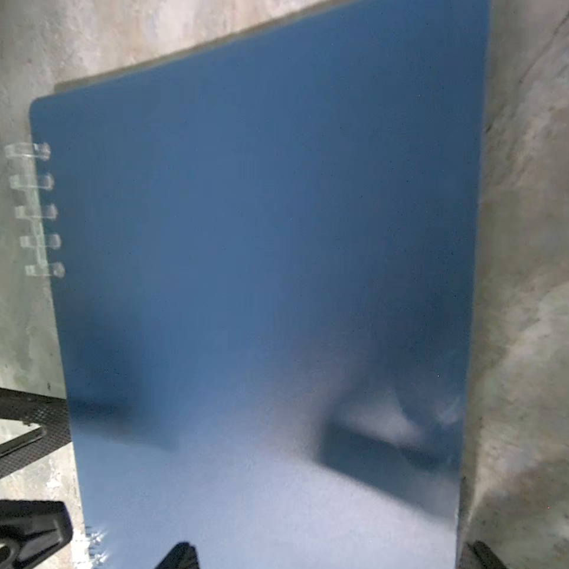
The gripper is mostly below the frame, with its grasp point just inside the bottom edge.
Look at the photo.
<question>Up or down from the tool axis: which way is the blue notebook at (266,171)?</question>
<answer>Up</answer>
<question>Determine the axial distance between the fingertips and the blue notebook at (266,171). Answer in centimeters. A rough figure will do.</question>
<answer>Roughly 5 centimeters</answer>
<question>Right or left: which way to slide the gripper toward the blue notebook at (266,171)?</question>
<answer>Left</answer>
